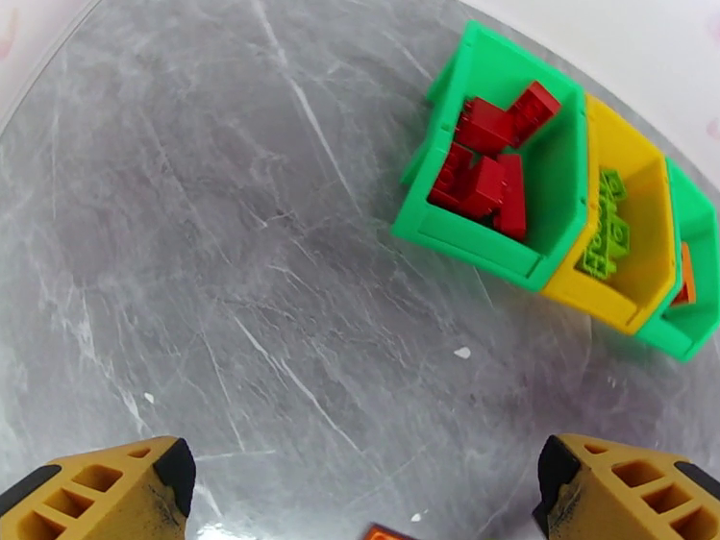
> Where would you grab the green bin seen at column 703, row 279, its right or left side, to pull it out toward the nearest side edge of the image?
right
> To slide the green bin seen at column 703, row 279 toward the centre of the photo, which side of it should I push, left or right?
right
